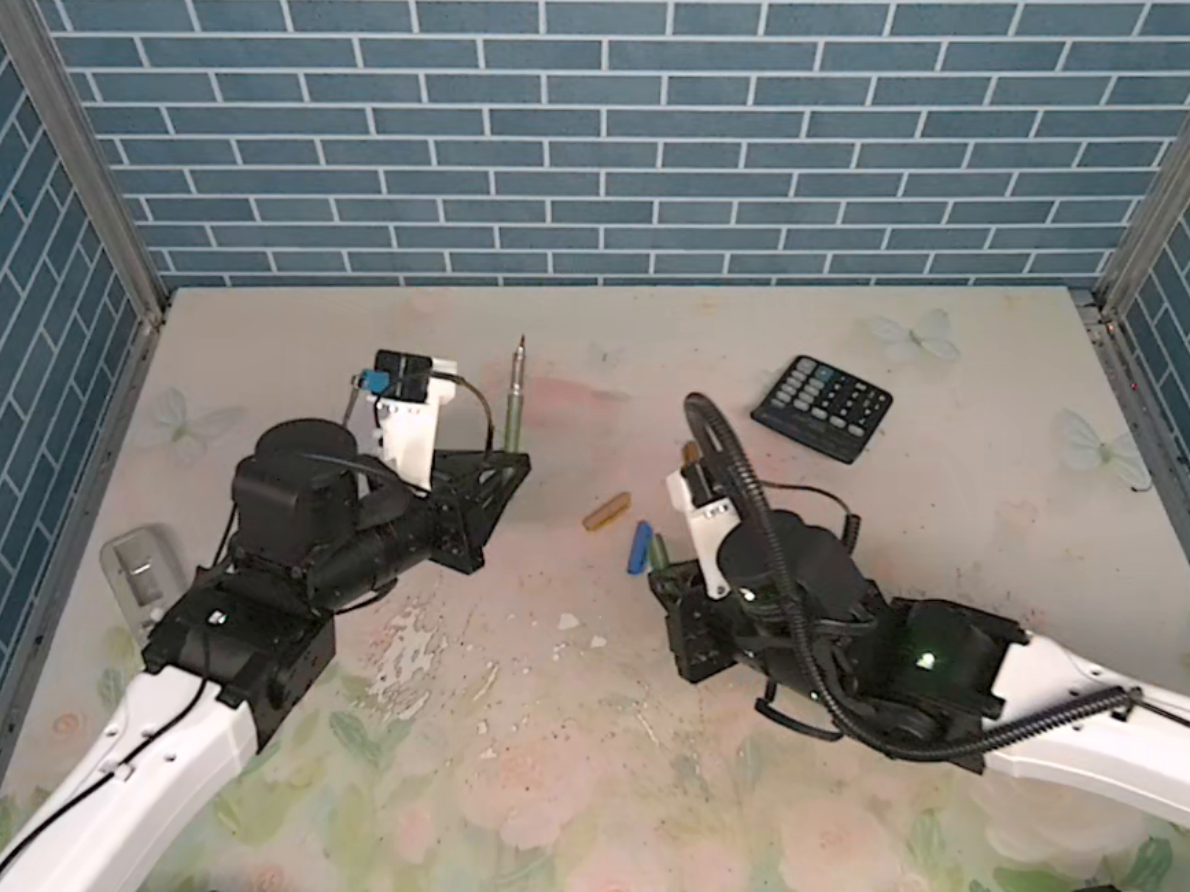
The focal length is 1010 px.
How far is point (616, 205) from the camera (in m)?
1.175
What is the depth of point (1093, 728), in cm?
49.7
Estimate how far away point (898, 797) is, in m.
0.861
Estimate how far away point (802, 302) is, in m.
1.242
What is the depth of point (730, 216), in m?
1.185
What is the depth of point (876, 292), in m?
1.249
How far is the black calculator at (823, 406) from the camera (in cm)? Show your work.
Actual span ~ 12.1 cm
Edges: (773, 381), (873, 431)
Span in pixels = sqrt((873 - 773)**2 + (431 - 381)**2) = 112 px
Distance = focal length * actual span / span in pixels = 1010 * 12.1 / 112 = 109.1 cm
